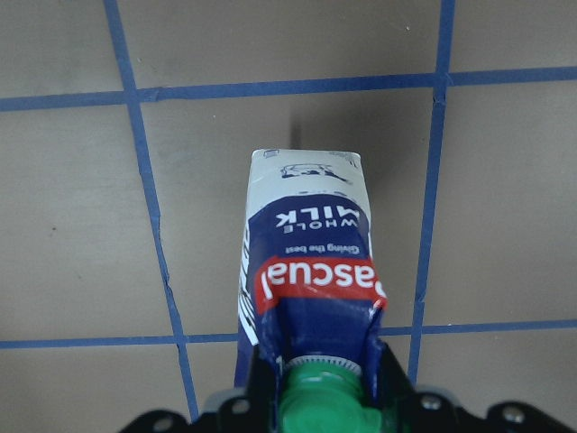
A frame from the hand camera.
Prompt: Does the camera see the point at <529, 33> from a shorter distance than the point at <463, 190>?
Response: yes

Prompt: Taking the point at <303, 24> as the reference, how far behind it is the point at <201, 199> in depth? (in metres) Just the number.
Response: 0.058

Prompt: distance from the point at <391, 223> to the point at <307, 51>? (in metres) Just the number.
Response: 0.160

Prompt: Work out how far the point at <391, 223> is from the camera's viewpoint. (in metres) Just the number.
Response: 0.369

